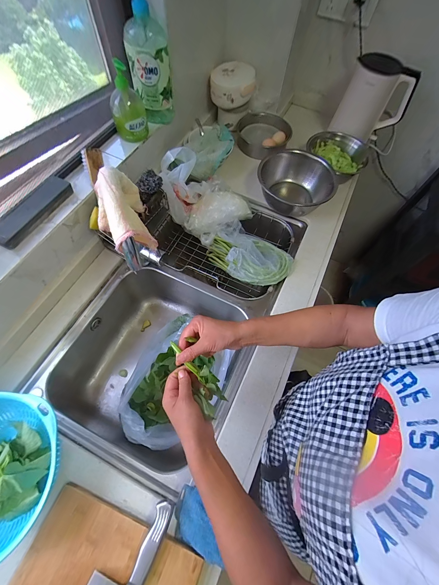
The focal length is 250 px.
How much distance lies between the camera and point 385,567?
7.29 inches

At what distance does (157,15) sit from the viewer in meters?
0.619

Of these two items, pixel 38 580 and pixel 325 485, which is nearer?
pixel 325 485

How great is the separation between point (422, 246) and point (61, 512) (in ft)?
5.779

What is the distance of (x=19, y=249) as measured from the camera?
0.532 m

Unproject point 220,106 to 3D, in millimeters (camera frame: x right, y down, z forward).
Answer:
(4, -693, 933)

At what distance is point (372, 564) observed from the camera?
0.192 metres

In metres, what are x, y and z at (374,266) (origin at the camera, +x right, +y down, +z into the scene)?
(0.945, -0.158, 1.522)

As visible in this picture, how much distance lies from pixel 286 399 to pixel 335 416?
0.238 m

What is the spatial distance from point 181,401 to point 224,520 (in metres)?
0.157

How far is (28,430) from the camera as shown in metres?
0.478

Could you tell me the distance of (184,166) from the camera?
73.1 centimetres

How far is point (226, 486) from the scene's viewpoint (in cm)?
35.2

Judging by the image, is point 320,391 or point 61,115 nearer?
point 320,391

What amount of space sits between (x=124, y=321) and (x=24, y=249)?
1.171ft

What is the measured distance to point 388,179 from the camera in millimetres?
1233

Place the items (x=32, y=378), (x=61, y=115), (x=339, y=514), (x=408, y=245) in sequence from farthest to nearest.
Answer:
(x=408, y=245) → (x=61, y=115) → (x=32, y=378) → (x=339, y=514)

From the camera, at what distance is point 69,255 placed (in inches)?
24.52

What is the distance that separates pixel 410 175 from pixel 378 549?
4.965 feet

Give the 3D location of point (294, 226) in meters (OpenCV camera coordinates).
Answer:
(0.246, -0.217, 0.822)

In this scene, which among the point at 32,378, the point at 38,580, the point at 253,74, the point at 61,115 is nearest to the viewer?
the point at 38,580

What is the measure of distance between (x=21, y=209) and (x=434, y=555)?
78.7cm

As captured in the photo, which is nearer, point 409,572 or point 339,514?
point 409,572
